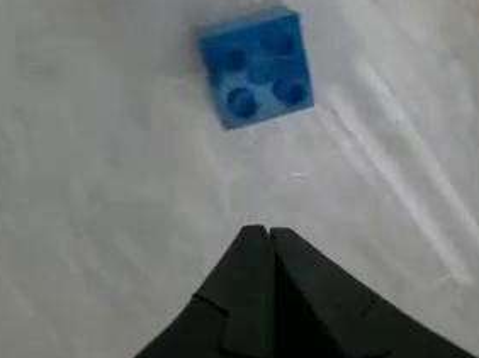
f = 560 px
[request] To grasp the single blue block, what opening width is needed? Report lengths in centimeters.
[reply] 3.4
